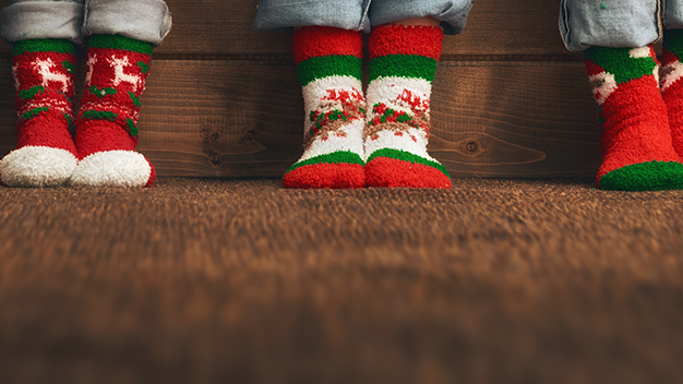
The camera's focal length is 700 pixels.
**Question:** Give me the range from the camera to the rolled jeans cuff at x=314, y=0.
A: 71.7 centimeters
B: 151.6 centimeters
C: 33.9 centimeters
D: 16.0 centimeters
**Answer:** A

**Question:** Where along the depth axis is the fuzzy sock at x=330, y=108, counting from the camera?
A: 39.6 centimeters
B: 21.6 centimeters
C: 72.9 centimeters
D: 134.0 centimeters
**Answer:** C

